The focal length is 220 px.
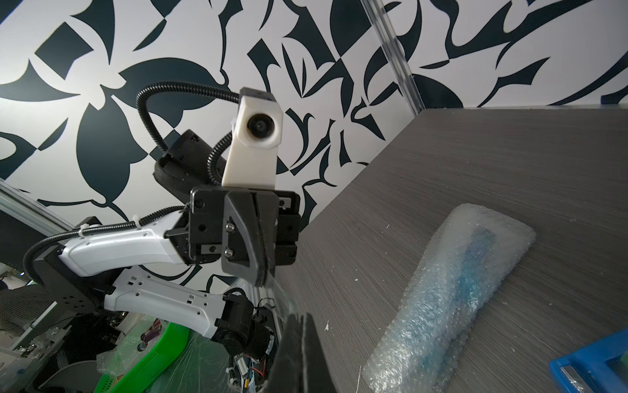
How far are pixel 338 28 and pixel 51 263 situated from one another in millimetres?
779

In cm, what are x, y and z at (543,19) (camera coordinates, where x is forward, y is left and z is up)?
(38.8, -42.4, 29.4)

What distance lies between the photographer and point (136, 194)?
0.62 metres

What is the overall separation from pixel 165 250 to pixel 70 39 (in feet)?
1.77

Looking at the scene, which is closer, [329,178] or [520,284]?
[520,284]

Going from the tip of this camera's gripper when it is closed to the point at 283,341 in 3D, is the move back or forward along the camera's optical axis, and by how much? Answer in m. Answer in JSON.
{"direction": "back", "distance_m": 0.019}

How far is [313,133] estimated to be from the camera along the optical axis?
0.71 meters

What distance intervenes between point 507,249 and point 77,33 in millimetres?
894

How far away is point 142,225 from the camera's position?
324 mm

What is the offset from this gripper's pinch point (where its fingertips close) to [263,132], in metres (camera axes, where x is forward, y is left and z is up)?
(0.083, 0.033, 0.100)

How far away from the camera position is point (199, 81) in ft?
1.90

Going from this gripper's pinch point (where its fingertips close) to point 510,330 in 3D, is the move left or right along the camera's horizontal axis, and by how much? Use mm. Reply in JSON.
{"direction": "right", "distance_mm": 262}

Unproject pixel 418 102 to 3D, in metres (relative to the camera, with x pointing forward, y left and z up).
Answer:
(0.744, -0.389, 0.302)

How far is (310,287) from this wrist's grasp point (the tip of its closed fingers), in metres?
0.49

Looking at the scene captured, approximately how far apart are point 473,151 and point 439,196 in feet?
0.44

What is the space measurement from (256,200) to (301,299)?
0.43 meters

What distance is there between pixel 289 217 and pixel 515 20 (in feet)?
1.87

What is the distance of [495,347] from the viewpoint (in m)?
0.28

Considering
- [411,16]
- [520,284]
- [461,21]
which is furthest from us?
[411,16]

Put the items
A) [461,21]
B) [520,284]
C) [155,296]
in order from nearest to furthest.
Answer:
[520,284] < [155,296] < [461,21]

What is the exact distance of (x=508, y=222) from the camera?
0.32m

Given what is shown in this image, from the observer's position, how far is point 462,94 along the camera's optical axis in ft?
1.99

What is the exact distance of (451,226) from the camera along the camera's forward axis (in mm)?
348

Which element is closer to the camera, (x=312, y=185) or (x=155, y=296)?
(x=155, y=296)

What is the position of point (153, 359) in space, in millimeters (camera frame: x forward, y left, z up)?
(658, 449, -450)

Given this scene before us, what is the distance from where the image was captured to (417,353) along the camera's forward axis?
27.2 centimetres

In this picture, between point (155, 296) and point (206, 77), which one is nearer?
point (155, 296)
